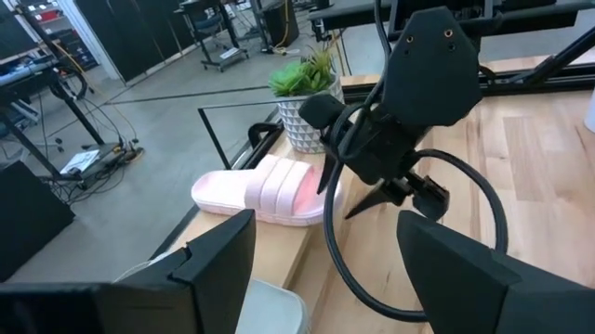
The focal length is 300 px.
(1) How far away from the viewer does the spot at (73, 239) sit, in metres? A rough figure will do. Leave out the unit.
Solution: 2.0
(2) What depth does the camera see the spot at (121, 109) at, in metres? A rough figure will do. Leave out the unit.
Solution: 4.0
(3) Is it the spot at (398, 290) or the spot at (437, 27) that's closer to the camera?
Solution: spot at (437, 27)
(4) Tell me the distance from the viewpoint to the spot at (191, 138). Answer in metres. A rough figure will do. Leave out the unit.
Solution: 2.8
(5) What distance separates the spot at (184, 184) from the camera, in metres? A rough figure will do. Leave out the unit.
Solution: 2.2
